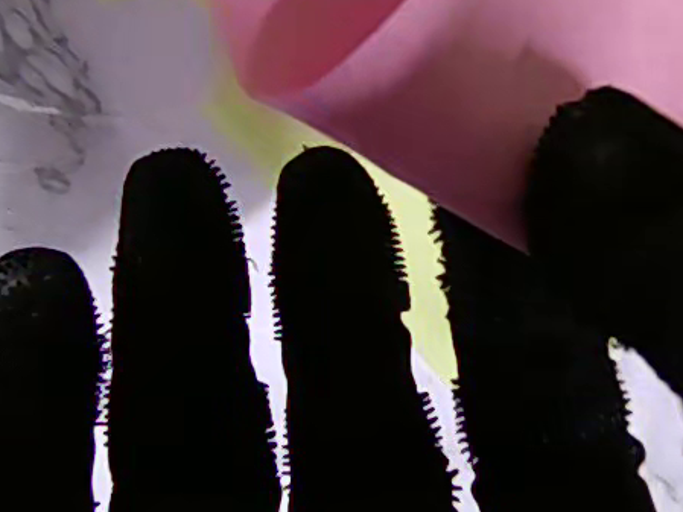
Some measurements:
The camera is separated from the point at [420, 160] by 108 millimeters.
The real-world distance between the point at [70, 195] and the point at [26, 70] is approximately 29 millimeters.
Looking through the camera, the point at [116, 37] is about 168 millimeters away.
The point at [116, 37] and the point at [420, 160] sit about 88 millimeters from each other.
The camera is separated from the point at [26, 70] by 163 millimeters.
